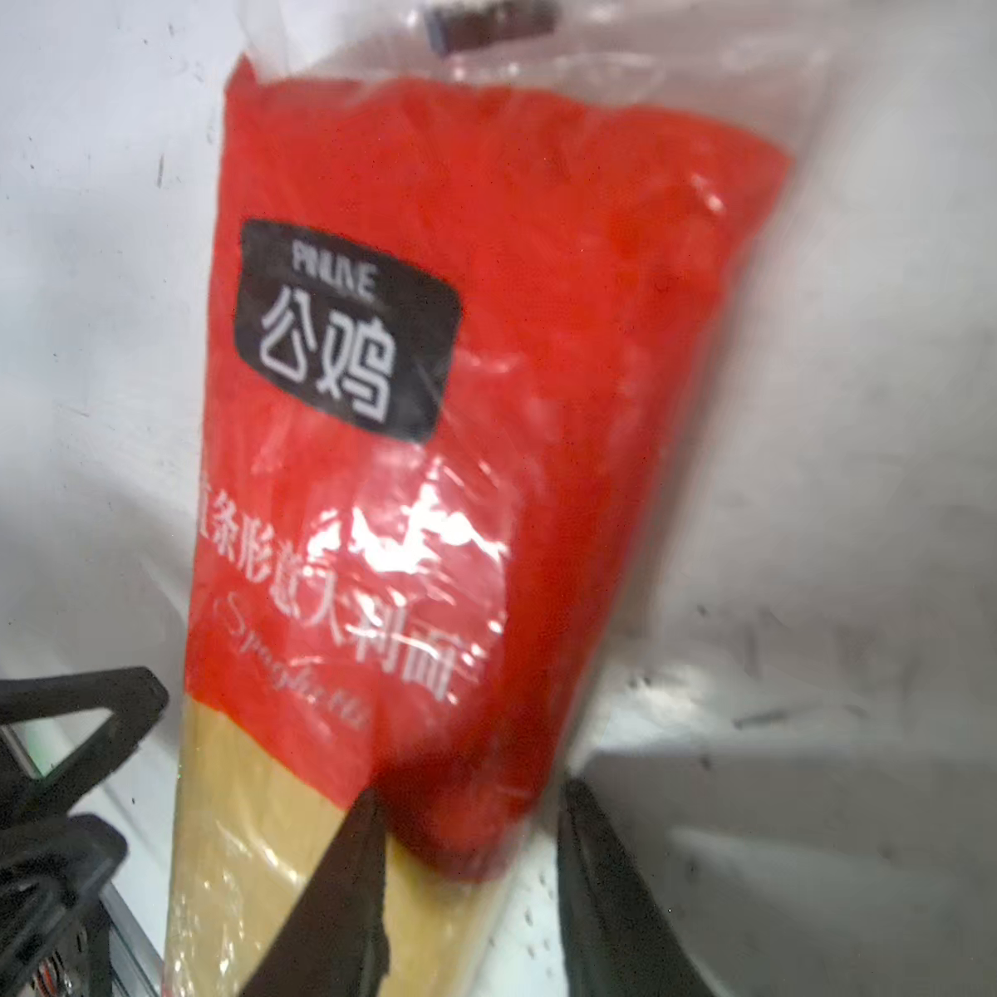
distance camera to the red spaghetti pack = 2.6 inches.
alignment offset from the tool axis to the red spaghetti pack = 0.1 inches to the right; 3.4 inches up.
